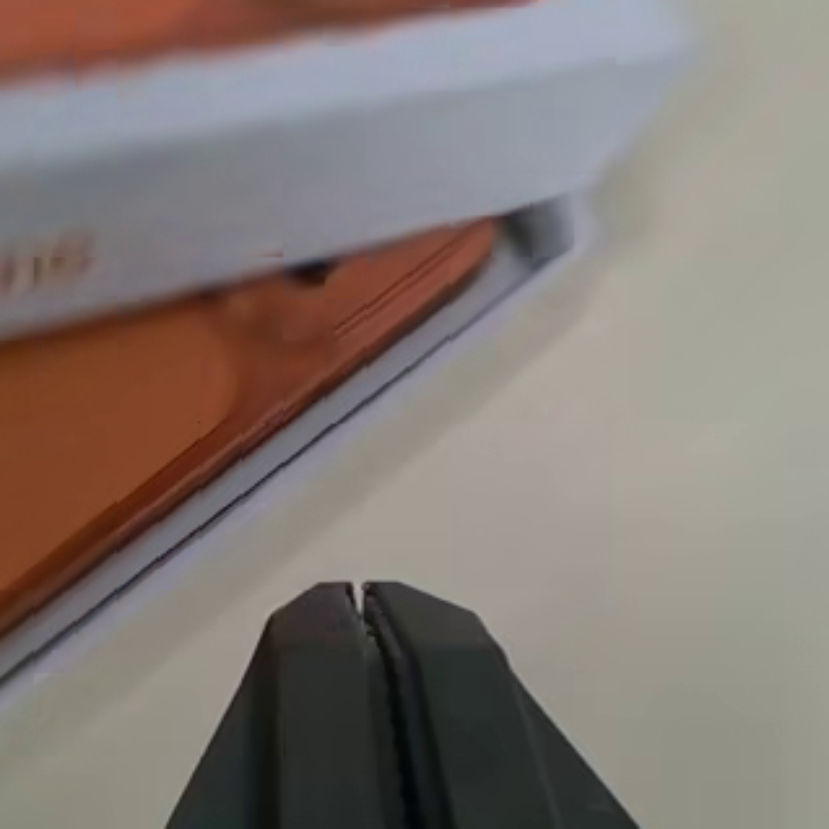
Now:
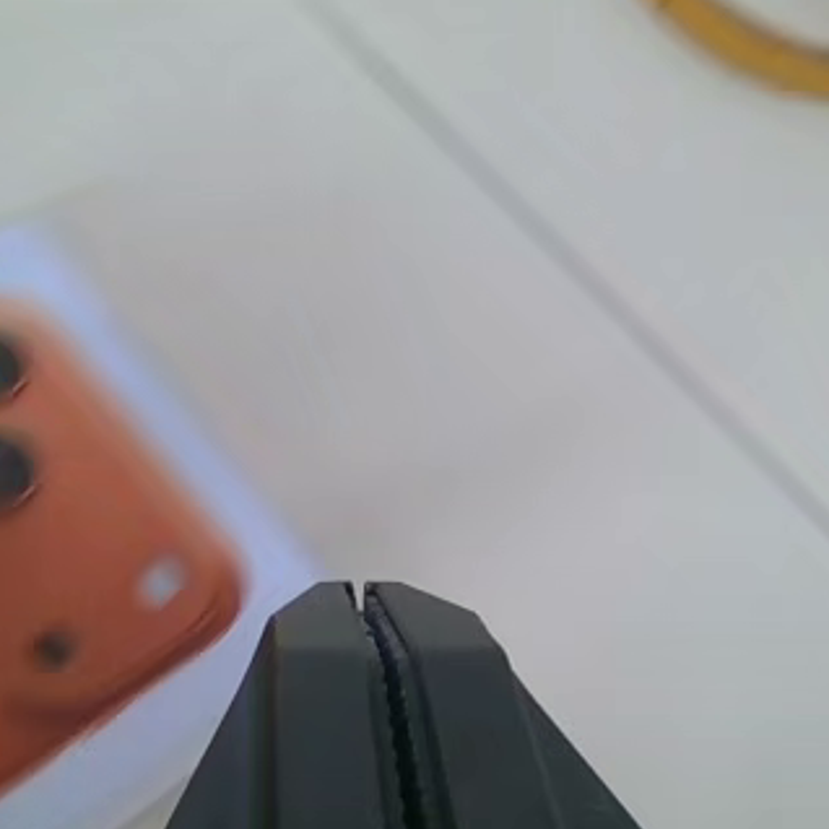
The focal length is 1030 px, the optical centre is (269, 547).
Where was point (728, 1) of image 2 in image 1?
out of view
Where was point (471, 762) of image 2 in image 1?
on the gripper
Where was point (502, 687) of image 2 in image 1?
on the gripper
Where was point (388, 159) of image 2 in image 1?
out of view
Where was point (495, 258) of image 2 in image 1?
out of view
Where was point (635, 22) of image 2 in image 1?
out of view
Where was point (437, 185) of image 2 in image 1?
out of view
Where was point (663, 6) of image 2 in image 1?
out of view
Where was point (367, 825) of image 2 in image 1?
on the gripper
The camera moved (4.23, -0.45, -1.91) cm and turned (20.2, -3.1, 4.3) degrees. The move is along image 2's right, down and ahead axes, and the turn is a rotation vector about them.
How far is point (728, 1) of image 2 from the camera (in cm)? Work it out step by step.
Same point in image 1: out of view, so can't triangulate
Depth by eye ≈ 33.4 cm
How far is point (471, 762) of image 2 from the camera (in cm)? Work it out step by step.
Same point in image 1: it moves with the camera, so can't triangulate
Depth by eye ≈ 6.8 cm
